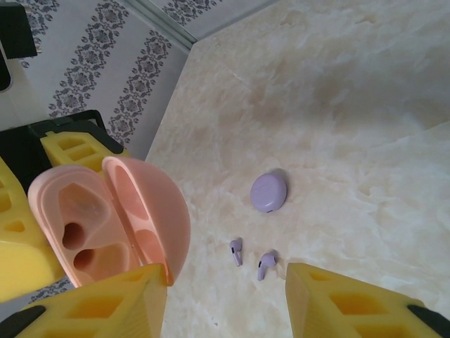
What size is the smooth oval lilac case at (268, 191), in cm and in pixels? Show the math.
Actual size ≈ 4.7 cm
Edge pixels: (268, 173), (268, 212)
Size in pixels = 212 - 173 = 39 px
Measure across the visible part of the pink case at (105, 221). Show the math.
Actual size ≈ 4.5 cm
Edge pixels: (37, 222), (189, 220)
Size in pixels = √((189 - 37)² + (222 - 220)²) = 152 px
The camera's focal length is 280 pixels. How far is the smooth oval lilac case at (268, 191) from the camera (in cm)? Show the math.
Distance from the camera = focal length × actual size / size in pixels = 280 × 4.7 / 39 = 33.7 cm
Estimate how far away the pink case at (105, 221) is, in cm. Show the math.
Distance from the camera = focal length × actual size / size in pixels = 280 × 4.5 / 152 = 8.3 cm
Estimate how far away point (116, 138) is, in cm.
73.2
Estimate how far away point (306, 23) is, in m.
0.42
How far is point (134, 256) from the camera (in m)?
0.10
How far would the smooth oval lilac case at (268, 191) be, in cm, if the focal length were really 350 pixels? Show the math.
Distance from the camera = focal length × actual size / size in pixels = 350 × 4.7 / 39 = 42.2 cm
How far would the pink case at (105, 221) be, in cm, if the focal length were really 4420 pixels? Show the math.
Distance from the camera = focal length × actual size / size in pixels = 4420 × 4.5 / 152 = 130.9 cm
